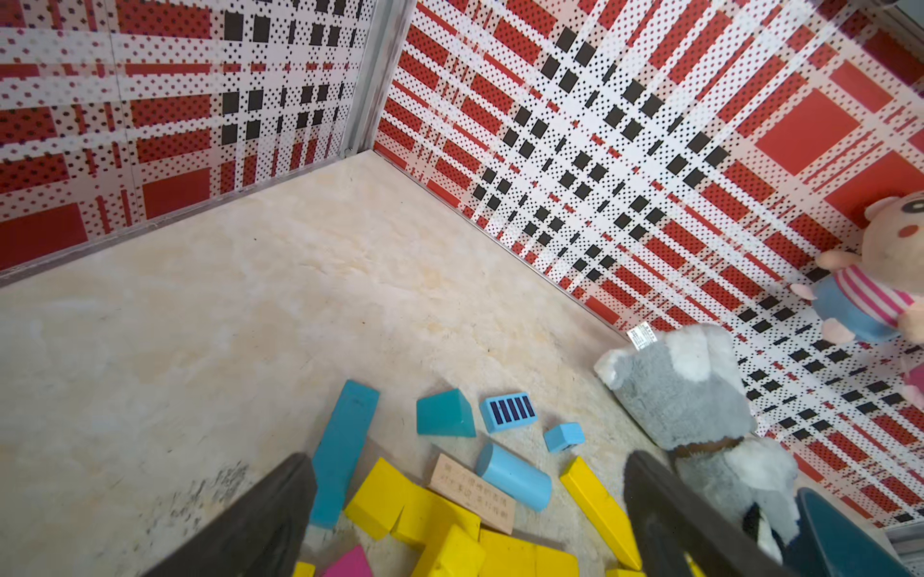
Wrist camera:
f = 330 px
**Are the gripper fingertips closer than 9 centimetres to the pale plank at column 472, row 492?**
no

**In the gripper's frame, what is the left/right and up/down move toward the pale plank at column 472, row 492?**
0.4 centimetres to the right and 16.4 centimetres down

